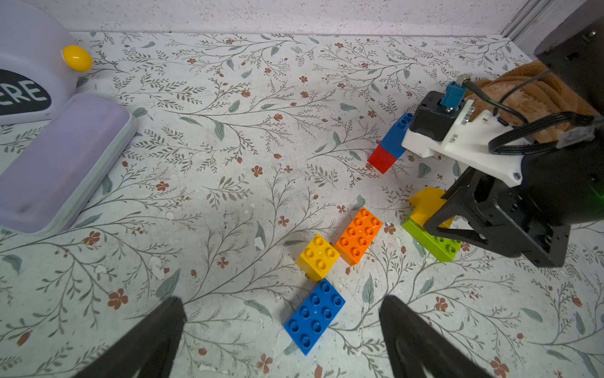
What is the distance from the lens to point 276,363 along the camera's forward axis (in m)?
0.208

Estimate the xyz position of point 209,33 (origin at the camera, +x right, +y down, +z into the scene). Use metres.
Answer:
(-0.159, -0.291, 0.430)

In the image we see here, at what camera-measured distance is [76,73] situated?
0.306 m

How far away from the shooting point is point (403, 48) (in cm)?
47.8

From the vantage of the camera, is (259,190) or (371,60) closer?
(259,190)

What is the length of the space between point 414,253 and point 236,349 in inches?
9.14

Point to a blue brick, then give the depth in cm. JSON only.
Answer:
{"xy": [314, 316], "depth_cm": 21.4}

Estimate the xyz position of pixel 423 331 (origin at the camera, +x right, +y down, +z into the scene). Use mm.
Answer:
(45, 45, 70)

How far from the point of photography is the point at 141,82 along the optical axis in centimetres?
35.6

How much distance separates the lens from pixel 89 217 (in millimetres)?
252

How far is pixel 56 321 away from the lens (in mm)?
206

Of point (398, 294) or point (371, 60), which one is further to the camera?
point (371, 60)

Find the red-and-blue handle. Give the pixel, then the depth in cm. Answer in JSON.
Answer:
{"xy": [390, 147], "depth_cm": 28.7}

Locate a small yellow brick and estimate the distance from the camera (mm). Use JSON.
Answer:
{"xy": [317, 257], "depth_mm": 220}

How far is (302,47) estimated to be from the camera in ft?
1.451

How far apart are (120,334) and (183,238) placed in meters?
0.098

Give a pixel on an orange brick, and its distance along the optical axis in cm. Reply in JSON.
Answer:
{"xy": [358, 235], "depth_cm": 25.4}

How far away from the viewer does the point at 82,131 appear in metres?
0.252

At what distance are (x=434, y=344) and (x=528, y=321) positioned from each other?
31.3cm

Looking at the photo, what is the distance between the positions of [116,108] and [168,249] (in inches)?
7.37

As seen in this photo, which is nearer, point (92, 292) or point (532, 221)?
point (532, 221)
